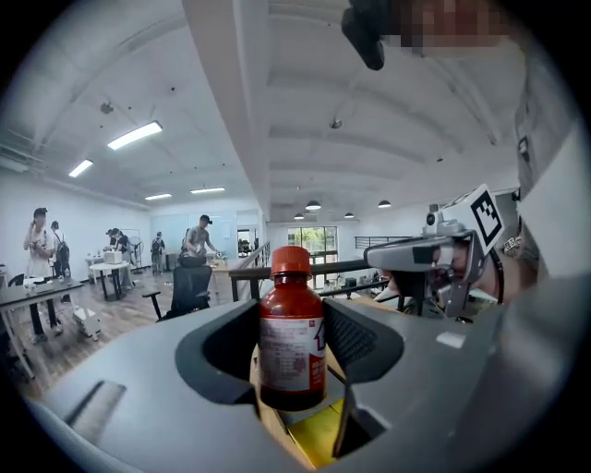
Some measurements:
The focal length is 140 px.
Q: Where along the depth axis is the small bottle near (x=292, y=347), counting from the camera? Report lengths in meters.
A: approx. 0.079 m
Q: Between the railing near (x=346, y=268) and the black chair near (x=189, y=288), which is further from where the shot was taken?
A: the black chair
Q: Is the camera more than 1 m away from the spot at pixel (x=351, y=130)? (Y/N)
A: Y
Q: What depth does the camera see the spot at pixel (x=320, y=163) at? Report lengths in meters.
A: approx. 4.475 m
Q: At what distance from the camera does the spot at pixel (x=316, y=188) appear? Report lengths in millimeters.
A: approx. 6581 mm
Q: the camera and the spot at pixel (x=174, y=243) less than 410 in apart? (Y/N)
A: Y
